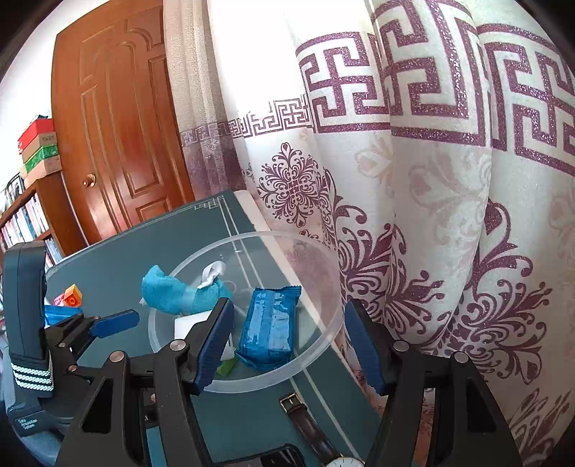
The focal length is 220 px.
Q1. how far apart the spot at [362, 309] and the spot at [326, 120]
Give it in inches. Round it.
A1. Approx. 4 in

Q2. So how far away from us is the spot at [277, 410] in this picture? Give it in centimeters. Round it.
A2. Approx. 14 cm

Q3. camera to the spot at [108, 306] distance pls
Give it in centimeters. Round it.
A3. Approx. 27 cm

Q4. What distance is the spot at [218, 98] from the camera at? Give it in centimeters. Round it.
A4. Approx. 51 cm

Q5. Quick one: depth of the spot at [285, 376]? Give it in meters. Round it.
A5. Approx. 0.14 m

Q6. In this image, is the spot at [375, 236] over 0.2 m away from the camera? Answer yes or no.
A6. No

